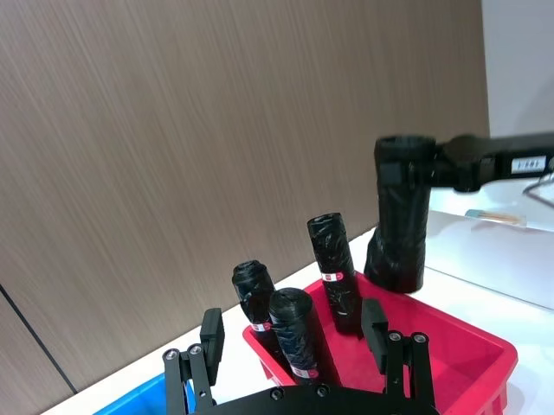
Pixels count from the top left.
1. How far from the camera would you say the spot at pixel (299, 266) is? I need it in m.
The spot at pixel (299, 266) is at a depth of 0.645 meters.
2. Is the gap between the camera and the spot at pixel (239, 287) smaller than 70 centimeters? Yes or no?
yes
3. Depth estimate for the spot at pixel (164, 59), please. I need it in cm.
The spot at pixel (164, 59) has a depth from the camera of 48.7 centimeters.
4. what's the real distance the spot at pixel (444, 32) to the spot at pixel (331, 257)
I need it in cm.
The actual distance between the spot at pixel (444, 32) and the spot at pixel (331, 257) is close to 58.2 centimeters.
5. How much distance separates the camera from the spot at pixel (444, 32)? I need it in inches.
The distance from the camera to the spot at pixel (444, 32) is 27.8 inches.
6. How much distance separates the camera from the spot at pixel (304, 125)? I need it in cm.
Relative to the camera, the spot at pixel (304, 125) sits at a depth of 59.9 centimeters.
